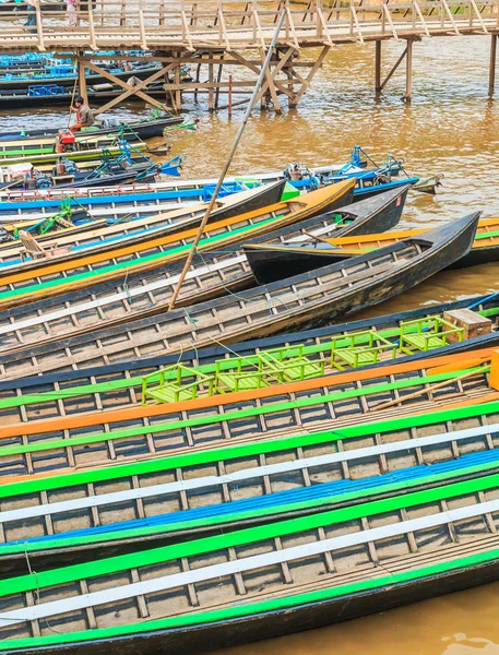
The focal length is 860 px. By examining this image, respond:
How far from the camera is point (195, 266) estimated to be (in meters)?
16.2

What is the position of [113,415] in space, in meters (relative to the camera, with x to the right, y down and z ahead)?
(-1.66, 1.07, 10.46)

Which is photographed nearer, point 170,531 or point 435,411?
point 170,531

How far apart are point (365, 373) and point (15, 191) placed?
1284 cm

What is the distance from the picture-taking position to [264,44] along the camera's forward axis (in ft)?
102

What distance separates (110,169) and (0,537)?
16.0 m

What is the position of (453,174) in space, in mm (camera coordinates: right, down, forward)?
(6147, -4618, 25922)

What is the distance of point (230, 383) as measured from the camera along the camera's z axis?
11.5 m

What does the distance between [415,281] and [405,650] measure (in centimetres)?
865

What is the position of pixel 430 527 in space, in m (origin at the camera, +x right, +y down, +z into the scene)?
(2.00, 2.21, 9.52)

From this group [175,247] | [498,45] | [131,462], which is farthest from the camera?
[498,45]

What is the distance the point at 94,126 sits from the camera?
28188 millimetres

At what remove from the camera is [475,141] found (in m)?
29.6

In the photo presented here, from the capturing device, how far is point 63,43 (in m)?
29.9

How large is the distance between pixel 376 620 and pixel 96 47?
82.7 ft

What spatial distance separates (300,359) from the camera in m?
12.3

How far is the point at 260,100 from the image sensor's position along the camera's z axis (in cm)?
3406

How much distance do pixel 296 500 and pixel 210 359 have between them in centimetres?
341

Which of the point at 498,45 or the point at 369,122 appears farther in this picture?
the point at 498,45

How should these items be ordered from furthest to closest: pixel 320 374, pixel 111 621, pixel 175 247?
pixel 175 247 > pixel 320 374 > pixel 111 621

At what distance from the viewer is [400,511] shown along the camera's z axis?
9586 mm

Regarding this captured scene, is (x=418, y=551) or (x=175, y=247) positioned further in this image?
(x=175, y=247)

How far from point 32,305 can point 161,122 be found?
1551 centimetres
